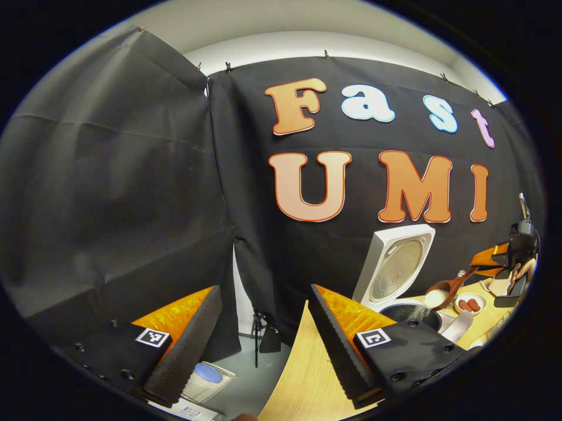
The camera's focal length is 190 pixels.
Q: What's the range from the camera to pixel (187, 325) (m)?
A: About 0.077 meters
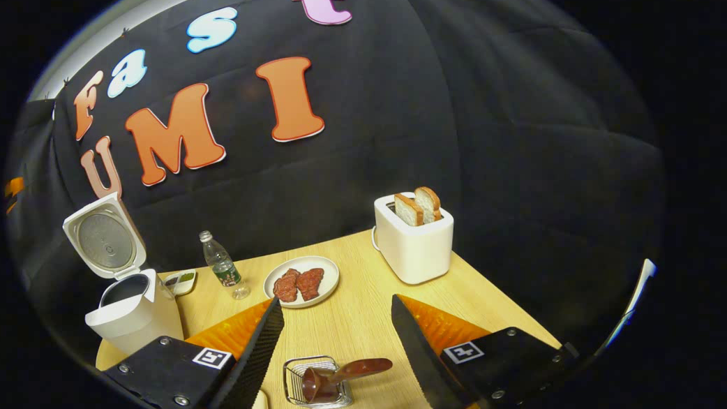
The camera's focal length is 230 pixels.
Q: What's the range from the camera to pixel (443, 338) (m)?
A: About 0.086 meters
